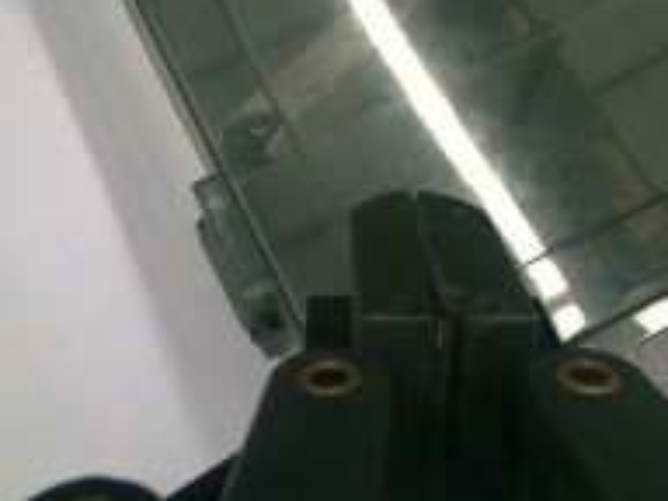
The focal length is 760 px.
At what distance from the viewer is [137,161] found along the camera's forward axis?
0.178 m

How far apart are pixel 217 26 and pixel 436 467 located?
90mm

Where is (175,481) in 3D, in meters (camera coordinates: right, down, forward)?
(-0.032, 0.047, 0.158)

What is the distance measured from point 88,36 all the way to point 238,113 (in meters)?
0.079

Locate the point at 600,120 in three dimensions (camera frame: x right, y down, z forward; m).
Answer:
(0.048, -0.023, 0.133)

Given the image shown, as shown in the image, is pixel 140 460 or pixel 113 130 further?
pixel 113 130

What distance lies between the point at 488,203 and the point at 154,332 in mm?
80

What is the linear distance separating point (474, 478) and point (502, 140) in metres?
0.070

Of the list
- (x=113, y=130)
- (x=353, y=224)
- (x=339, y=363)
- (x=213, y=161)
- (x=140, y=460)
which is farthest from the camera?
(x=113, y=130)

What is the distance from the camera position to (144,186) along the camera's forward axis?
176 millimetres

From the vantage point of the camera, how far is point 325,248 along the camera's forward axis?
0.388ft

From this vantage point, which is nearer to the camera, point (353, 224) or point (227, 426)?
point (353, 224)

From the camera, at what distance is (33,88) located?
184 mm

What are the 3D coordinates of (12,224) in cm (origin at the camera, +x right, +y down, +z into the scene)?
(-7.4, -0.6, 17.4)

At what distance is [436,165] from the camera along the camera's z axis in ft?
0.432

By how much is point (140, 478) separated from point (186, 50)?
87 millimetres

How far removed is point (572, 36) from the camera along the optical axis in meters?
0.142

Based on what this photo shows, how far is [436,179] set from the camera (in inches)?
4.92

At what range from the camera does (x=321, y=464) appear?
0.061 m

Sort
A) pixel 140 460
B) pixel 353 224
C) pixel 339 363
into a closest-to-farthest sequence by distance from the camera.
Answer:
pixel 339 363, pixel 353 224, pixel 140 460

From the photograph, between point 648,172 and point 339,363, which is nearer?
point 339,363

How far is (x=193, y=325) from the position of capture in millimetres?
167

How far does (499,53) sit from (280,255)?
56mm
